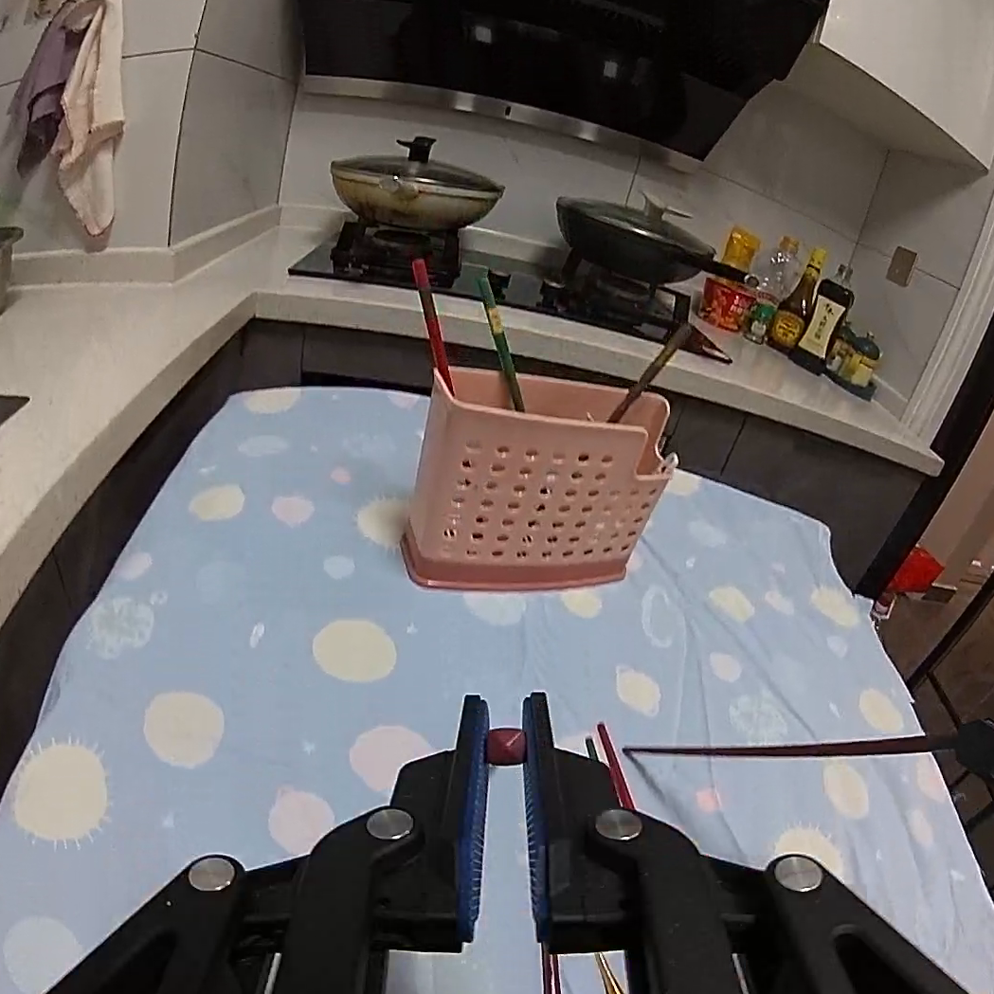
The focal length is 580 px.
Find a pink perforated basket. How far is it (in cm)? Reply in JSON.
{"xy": [542, 497], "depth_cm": 39.4}
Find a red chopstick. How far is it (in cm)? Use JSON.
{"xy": [421, 271], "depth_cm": 33.6}
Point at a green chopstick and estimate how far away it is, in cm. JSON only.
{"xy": [484, 288], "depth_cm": 35.7}
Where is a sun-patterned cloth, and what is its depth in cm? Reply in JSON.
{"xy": [243, 695], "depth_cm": 31.1}
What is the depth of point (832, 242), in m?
1.212
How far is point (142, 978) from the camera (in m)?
0.044
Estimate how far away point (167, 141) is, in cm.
53.8
